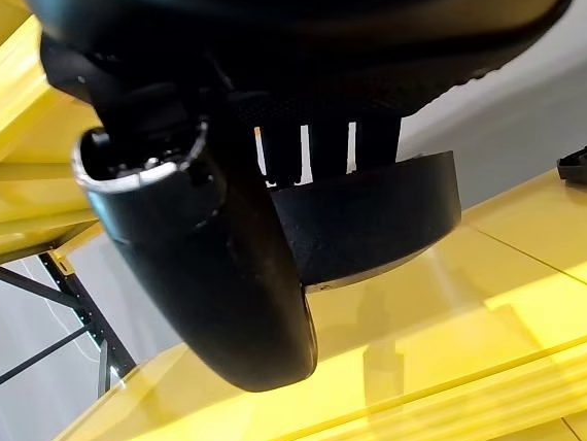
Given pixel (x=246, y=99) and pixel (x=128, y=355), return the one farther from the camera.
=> pixel (x=128, y=355)
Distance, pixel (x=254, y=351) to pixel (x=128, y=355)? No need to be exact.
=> roughly 36 inches
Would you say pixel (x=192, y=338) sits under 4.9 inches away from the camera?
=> yes
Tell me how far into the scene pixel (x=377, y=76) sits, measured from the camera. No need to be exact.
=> roughly 2 inches
